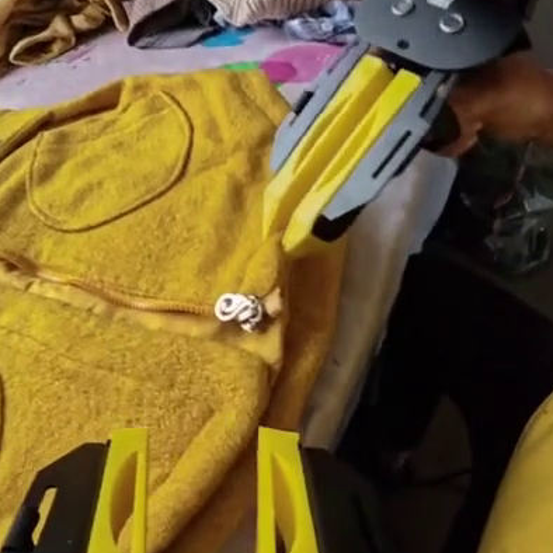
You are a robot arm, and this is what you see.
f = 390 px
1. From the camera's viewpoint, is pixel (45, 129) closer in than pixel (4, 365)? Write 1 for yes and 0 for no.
0
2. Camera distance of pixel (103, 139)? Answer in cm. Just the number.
43.6
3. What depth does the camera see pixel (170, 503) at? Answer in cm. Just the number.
18.3
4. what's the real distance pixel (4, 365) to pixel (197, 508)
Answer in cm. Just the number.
20.1
